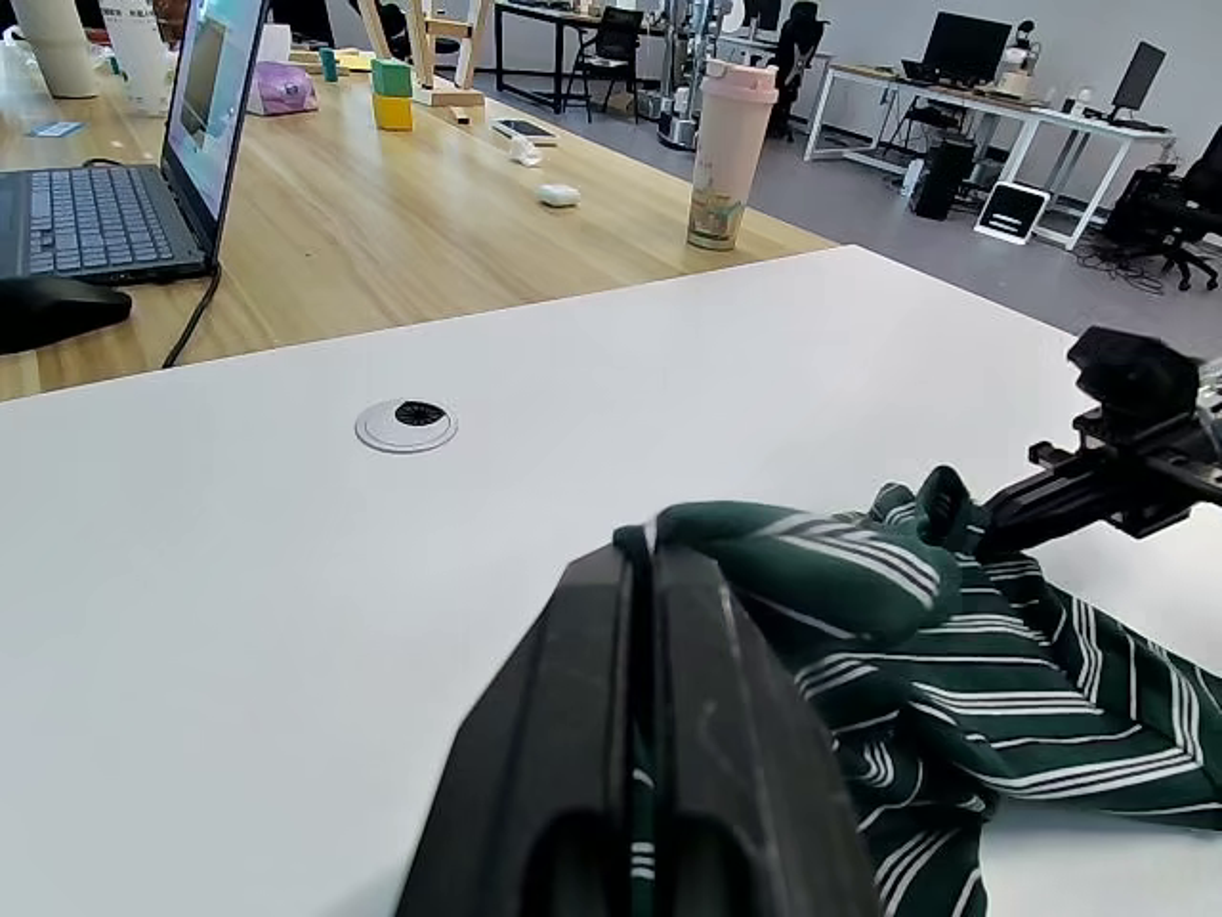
Hey, how wide's the pink tumbler at pixel (736, 155)?
Answer:
about 7.2 centimetres
From this vantage point, how far off is the open laptop at pixel (115, 182)?
Answer:
about 58.1 centimetres
